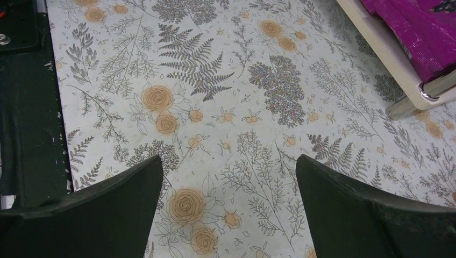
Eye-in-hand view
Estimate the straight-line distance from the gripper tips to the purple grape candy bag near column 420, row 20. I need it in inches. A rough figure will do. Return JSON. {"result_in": 13}
